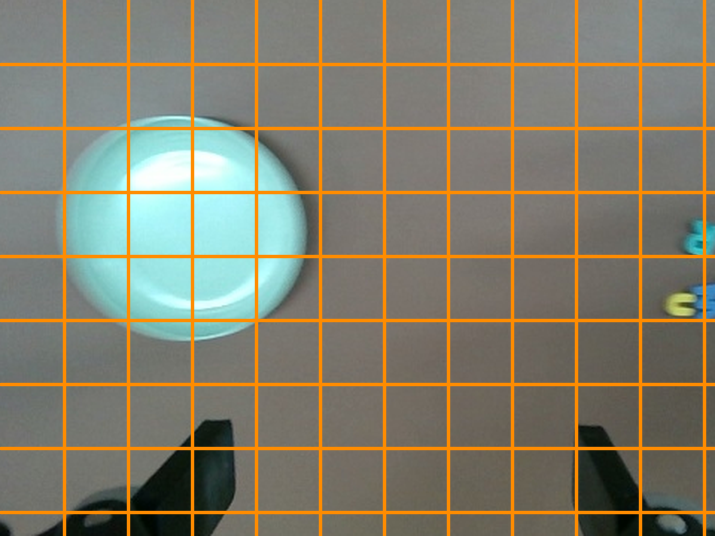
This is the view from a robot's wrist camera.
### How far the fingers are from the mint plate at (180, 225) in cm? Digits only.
42.7

